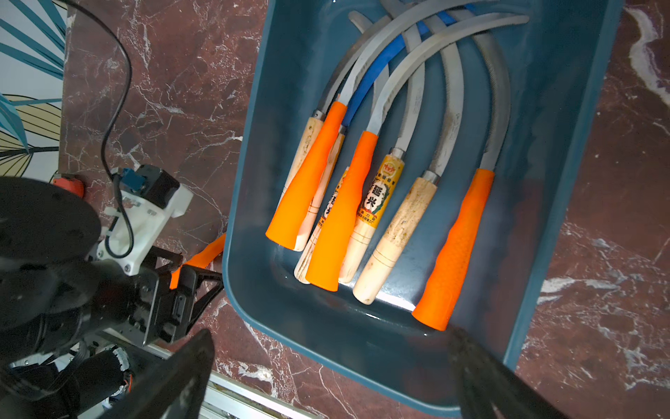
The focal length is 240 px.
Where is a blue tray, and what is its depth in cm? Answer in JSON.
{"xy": [371, 342], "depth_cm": 22.6}
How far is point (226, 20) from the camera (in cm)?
32.1
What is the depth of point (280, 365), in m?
0.297
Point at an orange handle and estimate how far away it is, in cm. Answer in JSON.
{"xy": [433, 310], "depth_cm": 22.0}
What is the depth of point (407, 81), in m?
0.244
